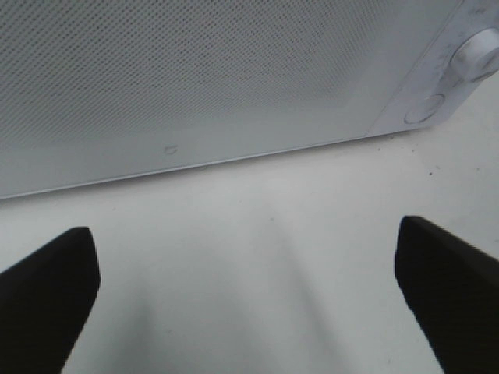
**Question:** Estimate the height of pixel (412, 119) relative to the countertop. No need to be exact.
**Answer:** It's 3 cm up.

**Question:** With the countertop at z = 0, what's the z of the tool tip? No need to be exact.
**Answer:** The tips are 13 cm up.

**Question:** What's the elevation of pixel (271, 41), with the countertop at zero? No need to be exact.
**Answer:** It's 12 cm up.

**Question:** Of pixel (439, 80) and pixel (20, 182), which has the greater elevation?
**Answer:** Pixel (439, 80) is higher.

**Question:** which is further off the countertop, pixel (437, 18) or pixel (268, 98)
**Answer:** Pixel (437, 18) is higher.

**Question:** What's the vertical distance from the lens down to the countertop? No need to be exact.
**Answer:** The camera is at 24 cm.

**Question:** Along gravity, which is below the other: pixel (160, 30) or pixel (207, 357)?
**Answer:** It's pixel (207, 357).

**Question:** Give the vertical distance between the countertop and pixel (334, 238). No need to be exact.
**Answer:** It's 0 cm up.

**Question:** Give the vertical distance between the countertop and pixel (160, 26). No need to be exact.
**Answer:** It's 13 cm up.

